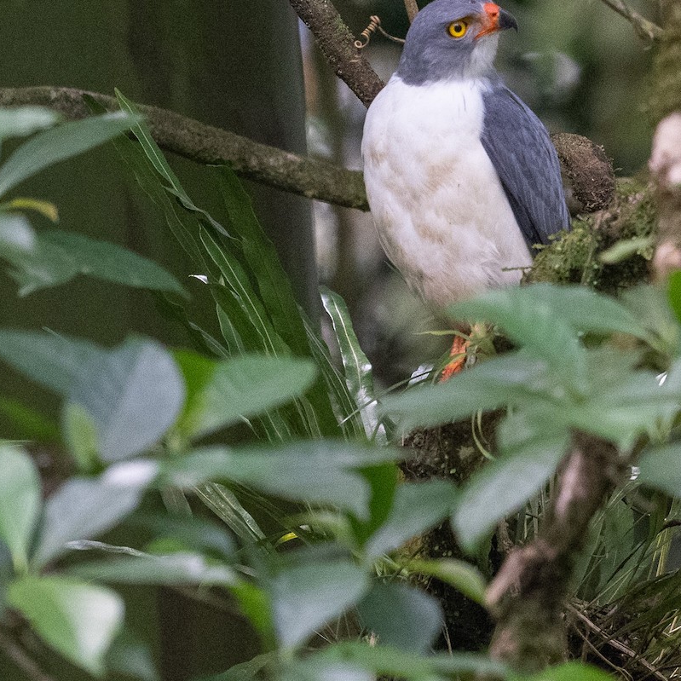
longest side of the green leaf seen at (290, 470) (centimeters)	15.2
